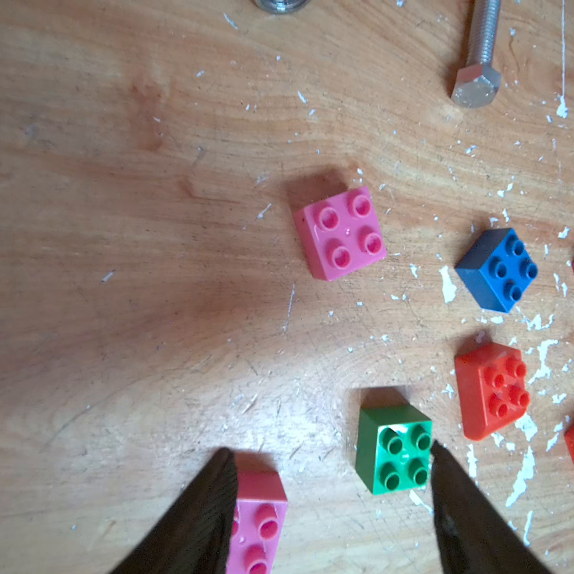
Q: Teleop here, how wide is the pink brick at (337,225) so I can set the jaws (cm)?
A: 3.5cm.
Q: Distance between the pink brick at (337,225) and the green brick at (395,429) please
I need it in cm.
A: 9.5cm.
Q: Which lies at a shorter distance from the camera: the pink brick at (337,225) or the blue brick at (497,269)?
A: The pink brick.
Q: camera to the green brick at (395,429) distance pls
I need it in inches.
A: 6.1in.
